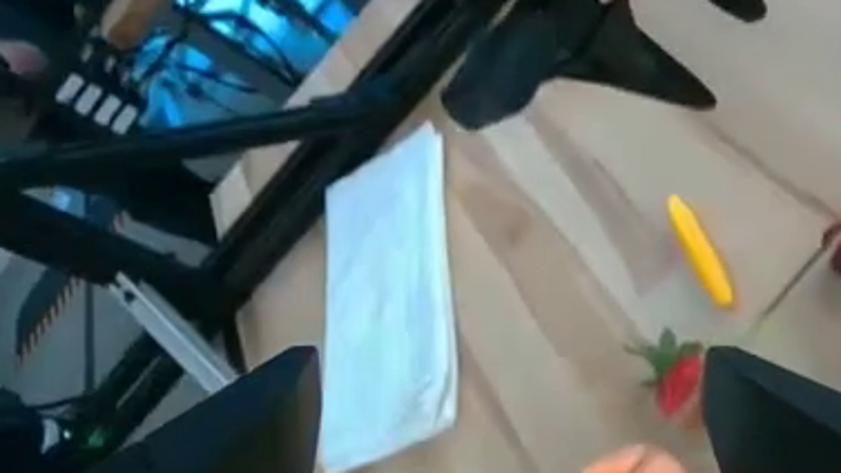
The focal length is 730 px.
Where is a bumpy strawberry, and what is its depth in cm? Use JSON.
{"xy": [677, 355], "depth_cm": 32.6}
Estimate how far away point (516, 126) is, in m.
0.50
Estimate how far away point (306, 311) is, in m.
0.57
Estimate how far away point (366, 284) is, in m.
0.52
